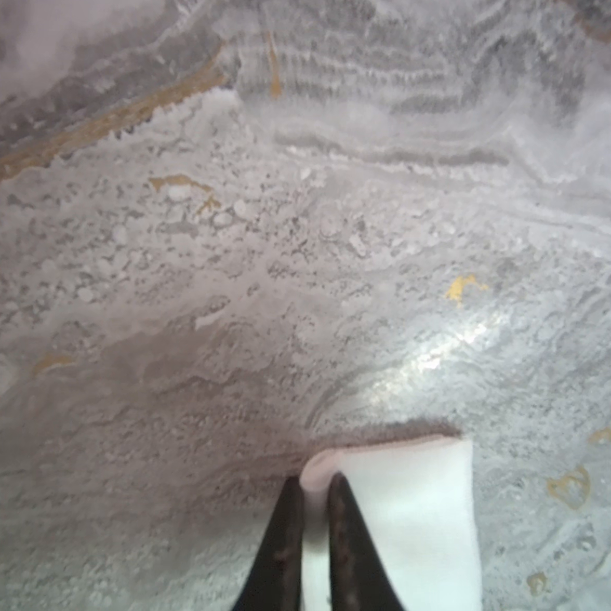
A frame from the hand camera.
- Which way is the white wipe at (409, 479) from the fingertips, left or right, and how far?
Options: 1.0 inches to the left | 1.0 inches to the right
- 1.0 inches to the right
